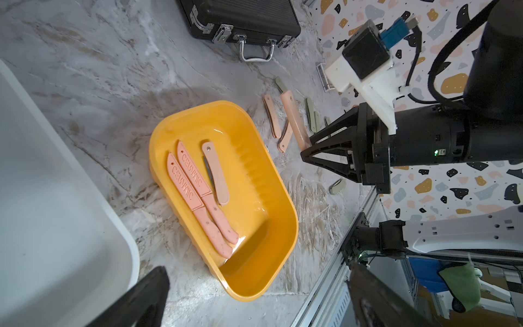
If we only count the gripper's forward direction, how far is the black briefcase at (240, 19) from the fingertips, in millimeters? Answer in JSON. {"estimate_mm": 340}
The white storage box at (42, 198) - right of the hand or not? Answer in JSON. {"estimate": false}
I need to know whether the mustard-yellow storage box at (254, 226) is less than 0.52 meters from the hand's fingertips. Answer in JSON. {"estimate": true}
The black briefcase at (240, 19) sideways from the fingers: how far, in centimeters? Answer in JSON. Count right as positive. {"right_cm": -3}
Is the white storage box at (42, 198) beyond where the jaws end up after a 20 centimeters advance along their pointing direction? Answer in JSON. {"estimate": false}
